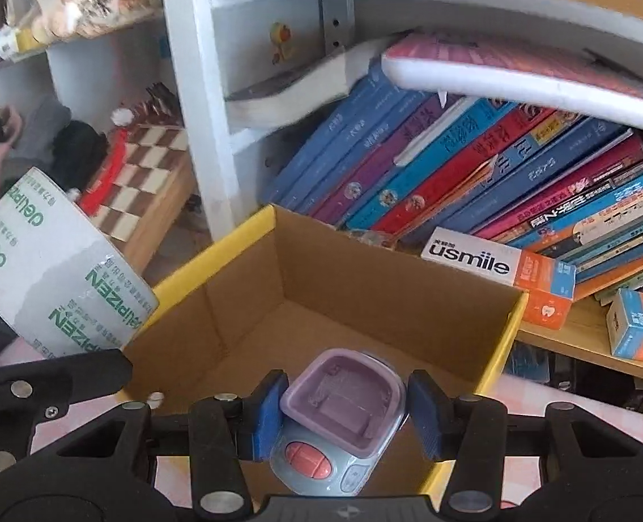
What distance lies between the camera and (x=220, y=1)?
31.9 centimetres

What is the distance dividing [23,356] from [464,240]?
1.690ft

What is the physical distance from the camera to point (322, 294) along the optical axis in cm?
40.7

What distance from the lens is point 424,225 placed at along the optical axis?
41.8 centimetres

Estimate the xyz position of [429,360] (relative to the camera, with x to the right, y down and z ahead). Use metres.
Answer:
(0.092, 0.085, 0.348)

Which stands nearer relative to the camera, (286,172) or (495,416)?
(495,416)

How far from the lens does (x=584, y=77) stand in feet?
0.714

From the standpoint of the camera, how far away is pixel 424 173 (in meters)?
0.391

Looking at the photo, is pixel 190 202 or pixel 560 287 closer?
pixel 560 287

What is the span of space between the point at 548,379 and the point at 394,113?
0.296 m

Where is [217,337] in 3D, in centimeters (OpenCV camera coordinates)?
(-9.5, 6.9, 37.4)

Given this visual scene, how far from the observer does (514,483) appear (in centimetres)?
27.2

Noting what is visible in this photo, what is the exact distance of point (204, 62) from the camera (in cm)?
33.3

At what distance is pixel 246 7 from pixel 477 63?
0.287 meters

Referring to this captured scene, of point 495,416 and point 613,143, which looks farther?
point 613,143

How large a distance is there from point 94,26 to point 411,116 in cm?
33.9

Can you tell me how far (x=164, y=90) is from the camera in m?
0.607
